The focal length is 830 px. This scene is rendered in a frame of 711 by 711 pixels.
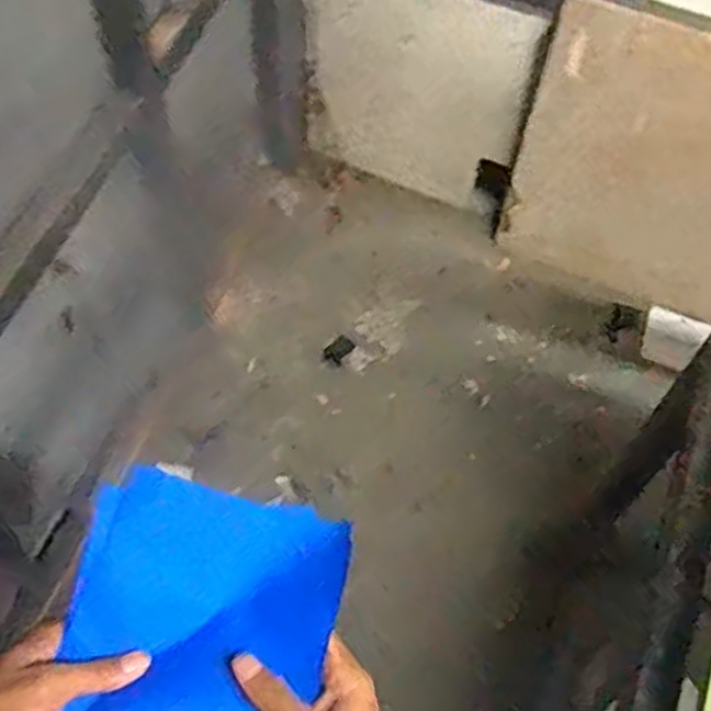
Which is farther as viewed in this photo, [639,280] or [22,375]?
[639,280]

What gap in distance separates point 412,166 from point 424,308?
381mm

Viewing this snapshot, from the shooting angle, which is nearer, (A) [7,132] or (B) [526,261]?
(A) [7,132]

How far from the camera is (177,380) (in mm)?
1567

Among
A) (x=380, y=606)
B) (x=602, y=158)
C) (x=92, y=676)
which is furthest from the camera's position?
(x=602, y=158)

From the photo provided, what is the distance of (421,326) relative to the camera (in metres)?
1.766

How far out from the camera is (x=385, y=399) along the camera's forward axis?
5.582ft

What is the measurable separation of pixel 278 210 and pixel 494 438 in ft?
2.428

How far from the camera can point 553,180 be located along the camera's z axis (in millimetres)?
1695

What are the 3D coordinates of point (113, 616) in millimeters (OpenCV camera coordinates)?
(-146, 157, 489)

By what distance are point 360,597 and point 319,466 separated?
0.265m

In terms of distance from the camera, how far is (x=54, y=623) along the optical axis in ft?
1.571

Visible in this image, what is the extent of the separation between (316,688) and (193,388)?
114.7cm

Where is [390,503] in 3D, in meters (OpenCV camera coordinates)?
(0.066, 0.283, 1.564)

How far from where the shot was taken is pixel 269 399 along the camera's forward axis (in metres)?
1.650

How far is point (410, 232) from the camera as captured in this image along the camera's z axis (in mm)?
1928

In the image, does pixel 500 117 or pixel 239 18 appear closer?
pixel 239 18

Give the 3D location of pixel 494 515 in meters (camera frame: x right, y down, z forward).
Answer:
(0.261, 0.301, 1.534)

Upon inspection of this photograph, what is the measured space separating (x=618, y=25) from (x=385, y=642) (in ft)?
3.780

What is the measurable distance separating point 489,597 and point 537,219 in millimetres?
813

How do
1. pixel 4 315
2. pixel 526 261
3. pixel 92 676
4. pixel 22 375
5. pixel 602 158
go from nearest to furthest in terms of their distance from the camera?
1. pixel 92 676
2. pixel 4 315
3. pixel 22 375
4. pixel 602 158
5. pixel 526 261

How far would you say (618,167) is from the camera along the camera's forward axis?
164.2cm

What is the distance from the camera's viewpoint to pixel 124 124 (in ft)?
3.904
